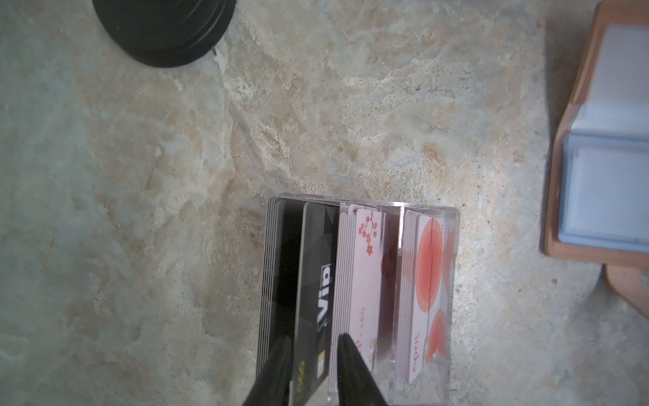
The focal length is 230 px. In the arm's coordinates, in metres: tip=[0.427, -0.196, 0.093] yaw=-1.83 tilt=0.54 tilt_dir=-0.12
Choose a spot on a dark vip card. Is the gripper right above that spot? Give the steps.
Dark vip card: at (316, 274)
Spot straight below the gripper: (316, 332)
Offset right in the picture ≈ 0.000 m
Offset up in the picture ≈ 0.025 m
Picture right, in the arm's axes = (cos(yaw), sin(yaw)) = (cos(-1.83), sin(-1.83)) = (-0.256, -0.967)
Picture up, in the arm's axes = (-sin(yaw), cos(yaw)) = (0.967, -0.256)
Move = offset right * picture right + offset up * picture up = 0.000 * (-0.256, -0.967) + 0.025 * (0.967, -0.256) = (0.024, -0.006) m
Goal = tip + move = (0.427, -0.196) + (0.024, -0.006) = (0.451, -0.202) m
Distance to move = sqrt(0.024^2 + (-0.006)^2) = 0.025 m
Lined up (within 0.02 m)? 0.025 >= 0.02, so no
